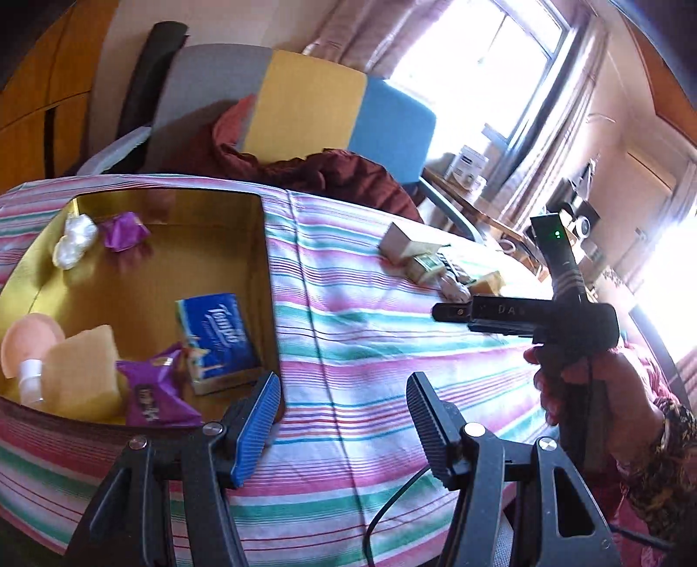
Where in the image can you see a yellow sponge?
(83, 374)

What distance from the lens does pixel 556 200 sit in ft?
5.891

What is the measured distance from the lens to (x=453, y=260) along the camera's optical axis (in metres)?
0.448

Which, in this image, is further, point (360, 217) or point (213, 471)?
point (360, 217)

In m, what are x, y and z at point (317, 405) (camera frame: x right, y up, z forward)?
(-0.019, -0.080, 0.201)

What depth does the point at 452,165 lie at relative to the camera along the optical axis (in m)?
1.192

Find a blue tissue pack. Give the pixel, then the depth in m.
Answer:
[218,339], 0.174 m

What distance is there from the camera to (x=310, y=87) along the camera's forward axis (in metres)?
0.724

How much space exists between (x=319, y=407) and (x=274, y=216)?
290 millimetres

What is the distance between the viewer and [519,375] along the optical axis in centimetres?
33.1

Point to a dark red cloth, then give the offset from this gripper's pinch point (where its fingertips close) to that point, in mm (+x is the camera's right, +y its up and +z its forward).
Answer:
(349, 175), offset (19, 373, 514)

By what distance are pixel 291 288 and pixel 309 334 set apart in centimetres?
6.0

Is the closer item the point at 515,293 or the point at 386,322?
the point at 386,322

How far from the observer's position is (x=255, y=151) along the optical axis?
0.811m

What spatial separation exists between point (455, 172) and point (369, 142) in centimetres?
57.9

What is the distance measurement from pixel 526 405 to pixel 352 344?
267 mm

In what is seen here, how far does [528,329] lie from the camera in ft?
0.547

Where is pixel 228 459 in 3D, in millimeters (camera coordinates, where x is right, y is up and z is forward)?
(-33, -46, 64)

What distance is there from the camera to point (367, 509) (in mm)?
151

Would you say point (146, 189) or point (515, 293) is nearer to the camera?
point (146, 189)
